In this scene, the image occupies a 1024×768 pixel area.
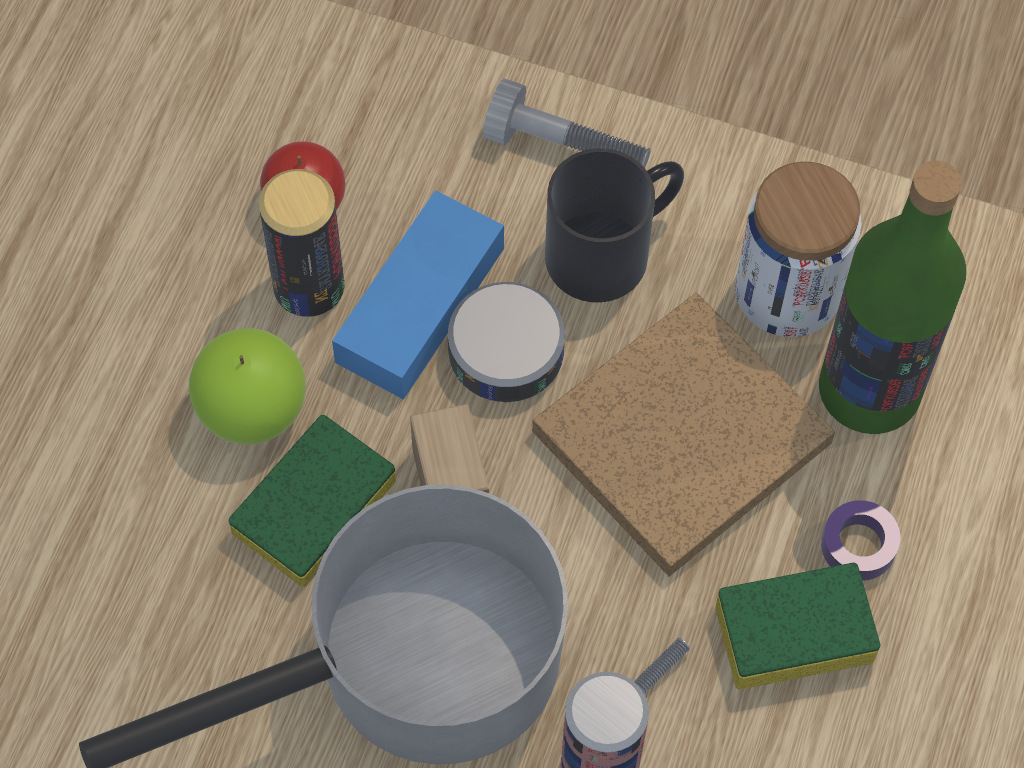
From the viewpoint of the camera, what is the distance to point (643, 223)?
5.780ft

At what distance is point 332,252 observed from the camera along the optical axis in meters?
1.764

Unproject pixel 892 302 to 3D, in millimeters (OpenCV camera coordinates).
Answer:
(250, -53, 1622)

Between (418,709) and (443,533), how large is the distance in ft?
0.414

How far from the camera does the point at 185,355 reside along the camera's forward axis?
1819 millimetres

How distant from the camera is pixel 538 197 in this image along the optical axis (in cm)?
187.8

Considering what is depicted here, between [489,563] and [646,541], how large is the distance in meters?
0.112

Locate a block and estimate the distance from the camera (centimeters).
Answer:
(418, 294), 180.0 centimeters

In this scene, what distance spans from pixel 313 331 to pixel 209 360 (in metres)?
0.113

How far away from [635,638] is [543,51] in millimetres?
1085

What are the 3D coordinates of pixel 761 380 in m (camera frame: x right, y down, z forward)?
(0.181, -0.003, 1.788)

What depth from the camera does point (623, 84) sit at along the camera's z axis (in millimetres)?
2652

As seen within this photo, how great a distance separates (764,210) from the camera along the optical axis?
1.723 meters

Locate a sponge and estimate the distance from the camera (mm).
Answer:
[311, 498], 1743 mm

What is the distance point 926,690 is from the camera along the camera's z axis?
171.3 cm

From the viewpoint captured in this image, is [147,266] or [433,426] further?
[147,266]

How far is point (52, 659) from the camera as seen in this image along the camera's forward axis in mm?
1718

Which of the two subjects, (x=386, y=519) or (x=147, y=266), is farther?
(x=147, y=266)

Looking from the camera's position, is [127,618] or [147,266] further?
[147,266]
